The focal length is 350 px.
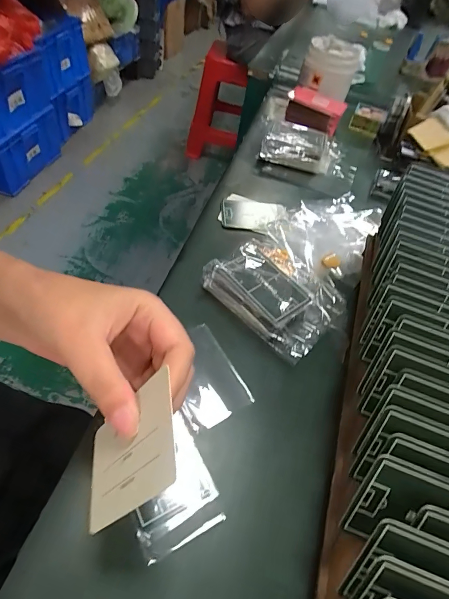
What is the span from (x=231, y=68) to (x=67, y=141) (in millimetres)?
885

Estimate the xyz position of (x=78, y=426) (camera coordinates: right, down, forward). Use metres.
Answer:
(-0.181, 0.158, 0.438)

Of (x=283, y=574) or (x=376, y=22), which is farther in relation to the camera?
(x=376, y=22)

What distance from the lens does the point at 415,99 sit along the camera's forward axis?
63.6cm

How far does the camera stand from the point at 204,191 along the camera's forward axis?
1773 millimetres

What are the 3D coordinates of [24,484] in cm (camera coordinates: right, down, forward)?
(-19.8, 18.3, 34.9)

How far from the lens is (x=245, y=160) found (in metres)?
0.527

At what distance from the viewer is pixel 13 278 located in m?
0.217

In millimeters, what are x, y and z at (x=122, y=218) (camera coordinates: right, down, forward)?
(-438, -347, 1514)

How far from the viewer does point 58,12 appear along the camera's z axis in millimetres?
1640

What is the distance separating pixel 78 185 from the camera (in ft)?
5.332

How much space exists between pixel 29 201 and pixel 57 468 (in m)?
1.492

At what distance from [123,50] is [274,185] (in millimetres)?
2321

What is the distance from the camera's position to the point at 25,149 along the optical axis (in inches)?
59.45

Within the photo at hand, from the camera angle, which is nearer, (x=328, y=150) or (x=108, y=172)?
(x=328, y=150)

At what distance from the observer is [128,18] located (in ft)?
6.677

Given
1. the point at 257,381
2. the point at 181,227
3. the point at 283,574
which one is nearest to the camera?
the point at 283,574

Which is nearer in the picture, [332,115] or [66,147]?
[332,115]

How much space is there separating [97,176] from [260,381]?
1.643 metres

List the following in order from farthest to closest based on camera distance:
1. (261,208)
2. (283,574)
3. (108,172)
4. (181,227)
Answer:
(108,172) → (181,227) → (261,208) → (283,574)

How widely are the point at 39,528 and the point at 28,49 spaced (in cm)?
167.1

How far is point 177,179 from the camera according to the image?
1.823m

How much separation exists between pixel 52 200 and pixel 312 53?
4.382ft
